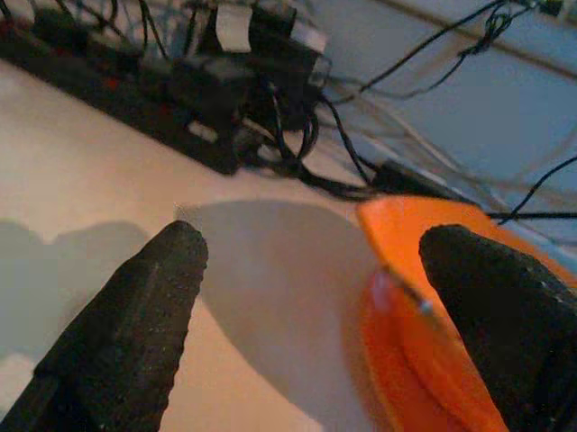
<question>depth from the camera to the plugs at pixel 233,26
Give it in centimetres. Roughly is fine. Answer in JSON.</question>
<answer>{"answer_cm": 42}</answer>
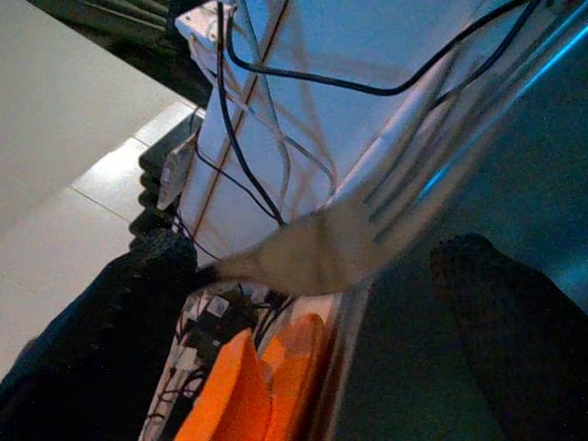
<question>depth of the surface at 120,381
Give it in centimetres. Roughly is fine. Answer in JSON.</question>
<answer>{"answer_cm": 6}</answer>
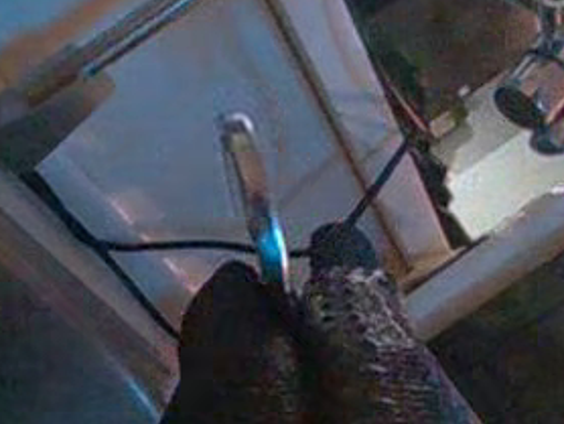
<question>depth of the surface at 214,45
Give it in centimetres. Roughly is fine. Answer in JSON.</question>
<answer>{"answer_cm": 51}</answer>
